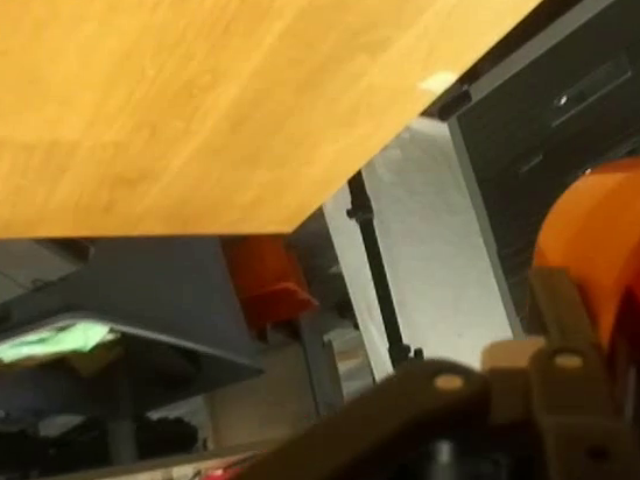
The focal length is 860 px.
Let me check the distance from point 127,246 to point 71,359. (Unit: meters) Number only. 0.49
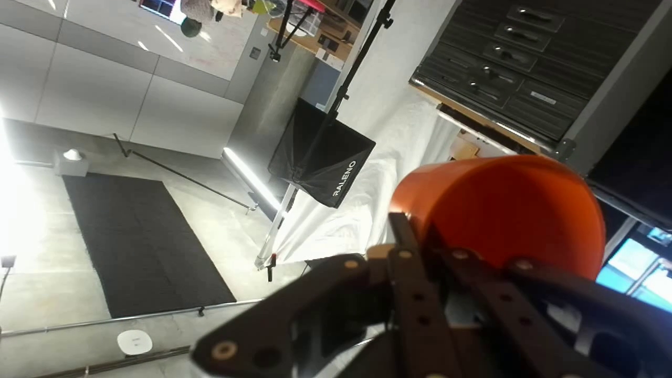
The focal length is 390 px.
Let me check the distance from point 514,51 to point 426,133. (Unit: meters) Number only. 0.65
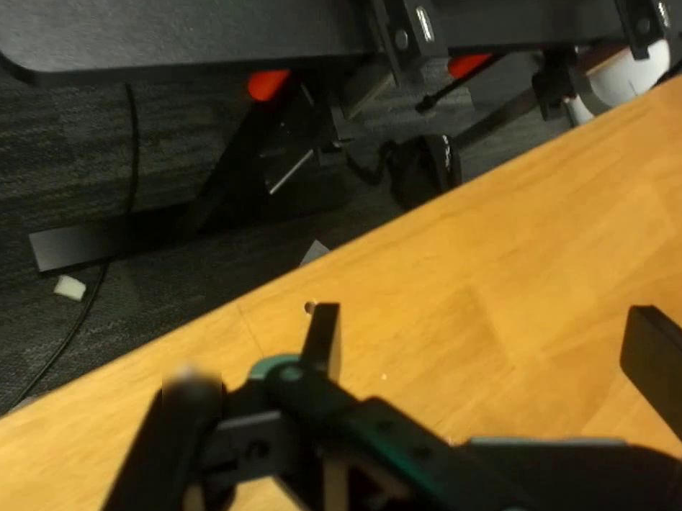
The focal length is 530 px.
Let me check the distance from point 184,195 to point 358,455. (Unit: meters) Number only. 1.01
